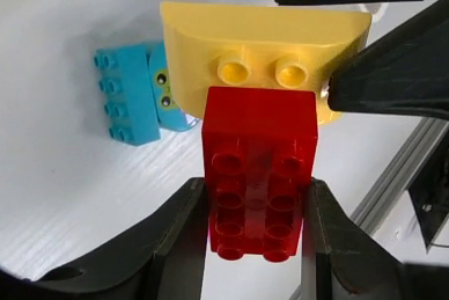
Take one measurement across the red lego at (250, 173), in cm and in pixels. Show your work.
Physical size ≈ 3.0 cm
Opposite edges: (205, 172), (310, 176)
Size in the image = √((310 − 205)² + (176 − 172)²) = 105 px
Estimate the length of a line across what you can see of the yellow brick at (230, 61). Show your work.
Physical size ≈ 5.0 cm
Opposite edges: (166, 58), (336, 66)
Size in the image = √((336 − 166)² + (66 − 58)²) = 170 px
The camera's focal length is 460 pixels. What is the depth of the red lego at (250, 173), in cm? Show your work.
Distance from the camera = focal length × physical size / size in the image = 460 × 3.0 / 105 = 13.1 cm
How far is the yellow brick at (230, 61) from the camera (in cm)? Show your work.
Distance from the camera = focal length × physical size / size in the image = 460 × 5.0 / 170 = 13.5 cm
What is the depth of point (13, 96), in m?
0.269
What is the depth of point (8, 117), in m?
0.268
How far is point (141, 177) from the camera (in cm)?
33.2
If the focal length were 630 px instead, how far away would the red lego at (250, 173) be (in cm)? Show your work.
Distance from the camera = focal length × physical size / size in the image = 630 × 3.0 / 105 = 18.0 cm
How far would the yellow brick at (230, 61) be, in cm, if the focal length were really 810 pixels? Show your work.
Distance from the camera = focal length × physical size / size in the image = 810 × 5.0 / 170 = 23.8 cm
